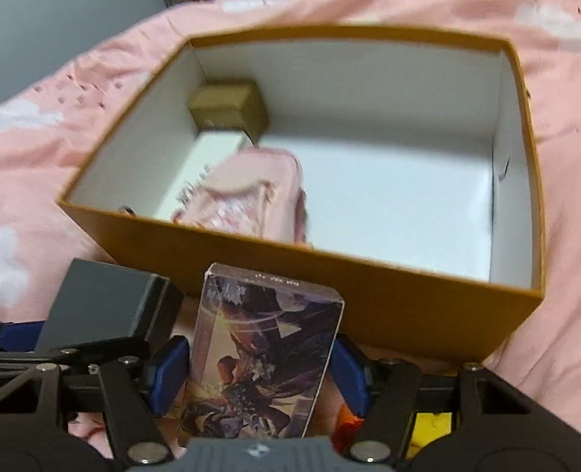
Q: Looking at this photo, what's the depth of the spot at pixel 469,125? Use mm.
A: 310 millimetres
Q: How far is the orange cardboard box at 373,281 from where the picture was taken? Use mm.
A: 166 millimetres
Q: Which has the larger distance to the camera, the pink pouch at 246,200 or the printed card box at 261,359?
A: the pink pouch
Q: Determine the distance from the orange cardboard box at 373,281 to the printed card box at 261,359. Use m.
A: 0.064 metres
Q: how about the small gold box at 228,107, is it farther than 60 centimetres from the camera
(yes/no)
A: no
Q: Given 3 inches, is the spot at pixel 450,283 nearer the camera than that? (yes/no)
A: no
